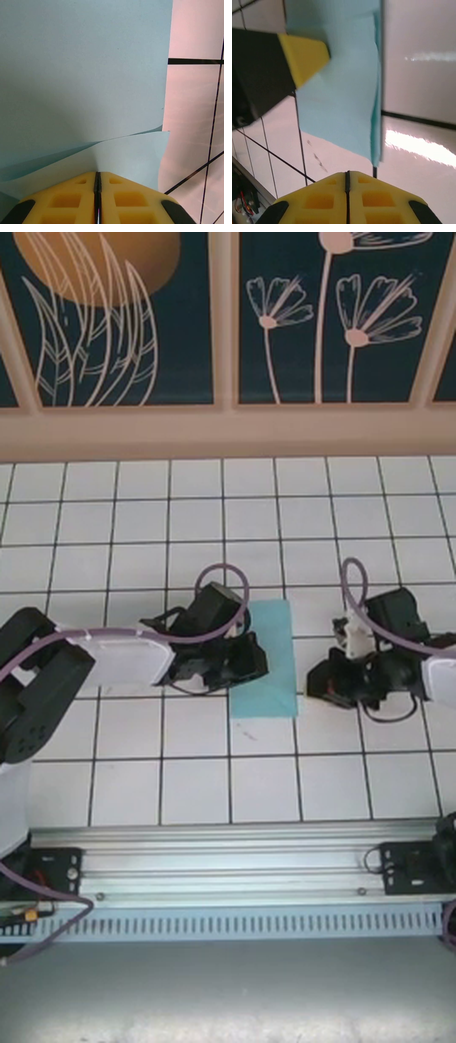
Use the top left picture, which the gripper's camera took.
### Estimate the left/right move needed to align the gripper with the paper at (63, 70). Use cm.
left: 1.4 centimeters

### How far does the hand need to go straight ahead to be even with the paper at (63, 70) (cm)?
0.5 centimeters

